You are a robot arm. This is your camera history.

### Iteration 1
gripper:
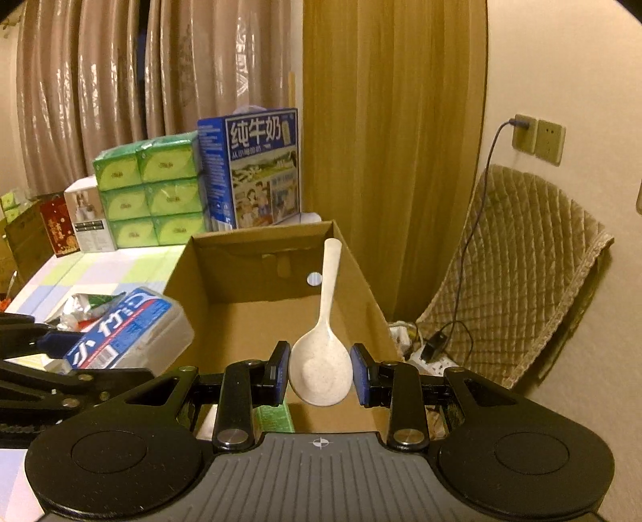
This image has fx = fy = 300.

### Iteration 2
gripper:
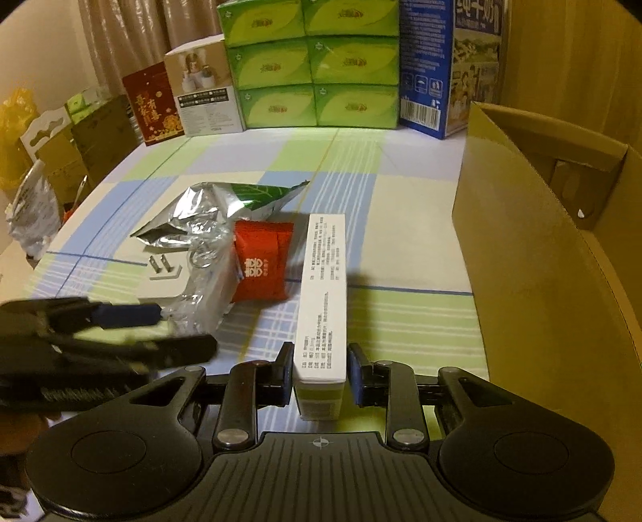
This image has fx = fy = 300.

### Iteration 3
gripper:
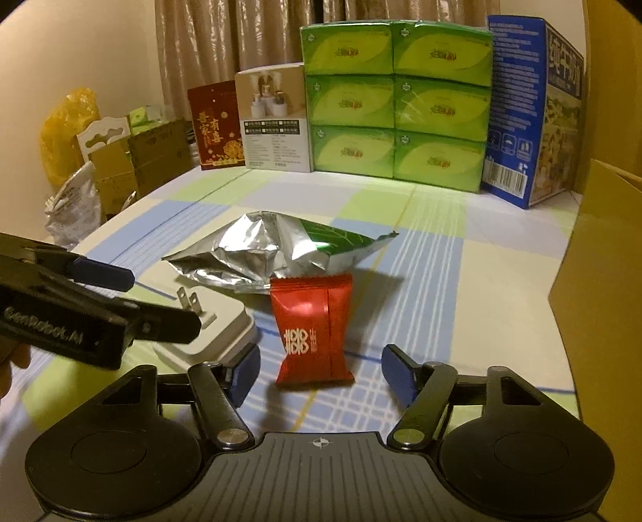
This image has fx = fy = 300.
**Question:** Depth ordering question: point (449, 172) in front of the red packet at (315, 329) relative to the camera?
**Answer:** no

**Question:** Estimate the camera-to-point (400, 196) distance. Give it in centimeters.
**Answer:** 38.3 cm

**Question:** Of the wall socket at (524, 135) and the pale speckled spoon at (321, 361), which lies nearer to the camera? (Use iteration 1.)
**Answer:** the pale speckled spoon

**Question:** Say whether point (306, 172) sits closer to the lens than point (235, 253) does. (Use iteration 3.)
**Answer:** no

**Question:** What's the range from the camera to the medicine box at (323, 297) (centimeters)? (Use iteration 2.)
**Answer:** 14.2 cm

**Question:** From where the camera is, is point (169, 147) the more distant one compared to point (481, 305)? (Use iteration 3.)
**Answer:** yes

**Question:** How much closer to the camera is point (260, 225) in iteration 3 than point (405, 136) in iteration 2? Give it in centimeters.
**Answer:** 19.6 cm

